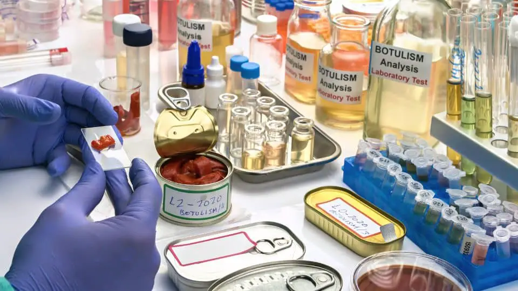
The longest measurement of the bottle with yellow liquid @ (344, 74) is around 5 in.
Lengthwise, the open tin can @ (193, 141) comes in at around 5 in.
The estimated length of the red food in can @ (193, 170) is 2 in.
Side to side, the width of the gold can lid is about 2 in.
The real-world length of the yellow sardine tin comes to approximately 4 in.
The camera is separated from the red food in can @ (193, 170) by 40 in.
